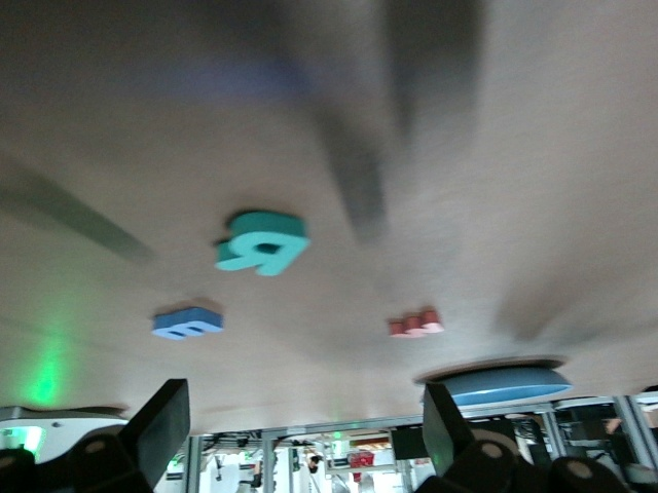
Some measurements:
Which horizontal and vertical shift centers the end effector on the teal letter at 262,242? left: 1.4 cm and up: 6.7 cm
